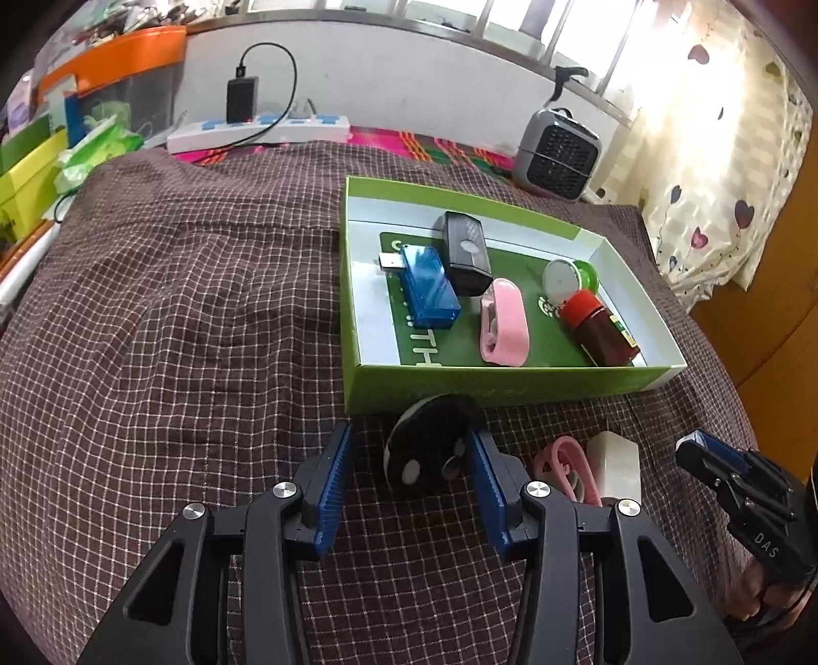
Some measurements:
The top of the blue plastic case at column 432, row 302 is two centimetres above the bed.
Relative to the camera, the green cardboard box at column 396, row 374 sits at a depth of ten centimetres.
